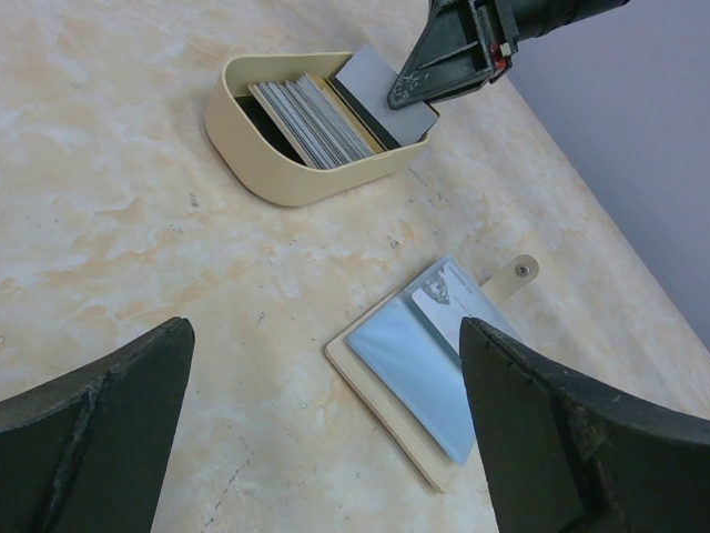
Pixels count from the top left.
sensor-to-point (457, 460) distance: 27.4 cm
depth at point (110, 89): 28.8 cm
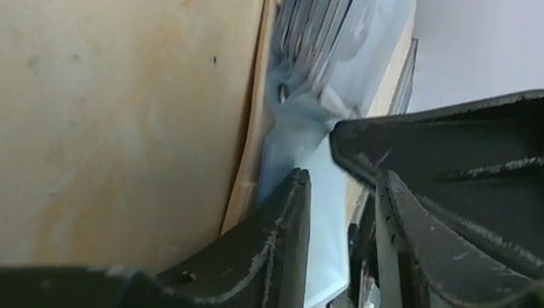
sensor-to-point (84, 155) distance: 7.0 cm
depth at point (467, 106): 16.2 cm
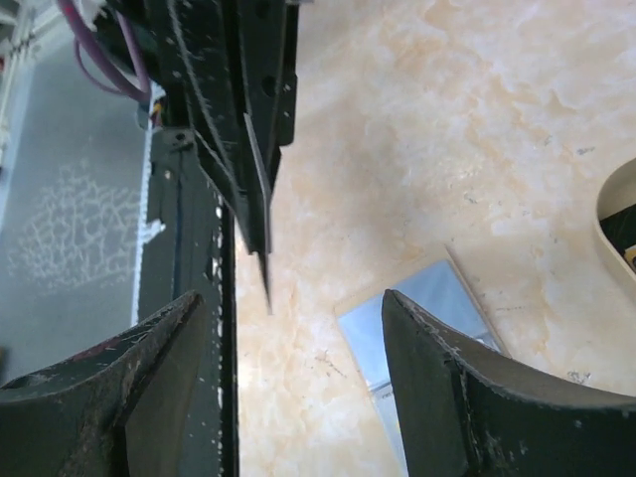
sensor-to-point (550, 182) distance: 31.1 cm
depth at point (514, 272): 30.5 cm
